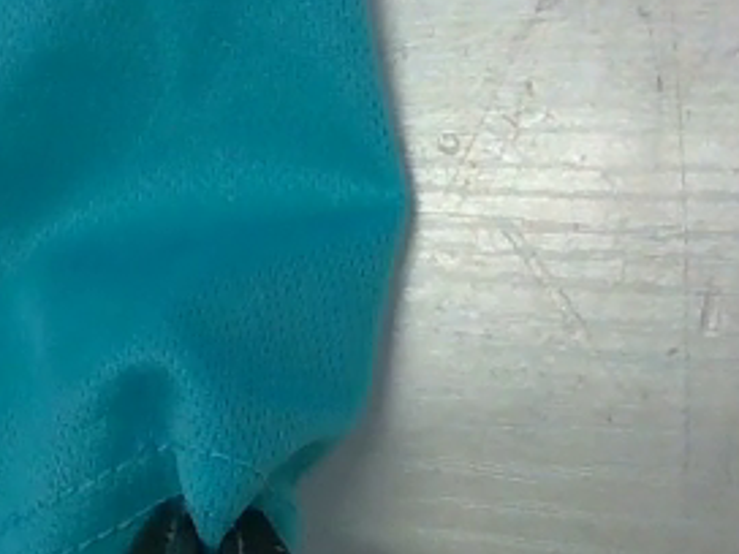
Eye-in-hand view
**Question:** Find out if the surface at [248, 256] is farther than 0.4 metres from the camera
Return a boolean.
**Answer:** false

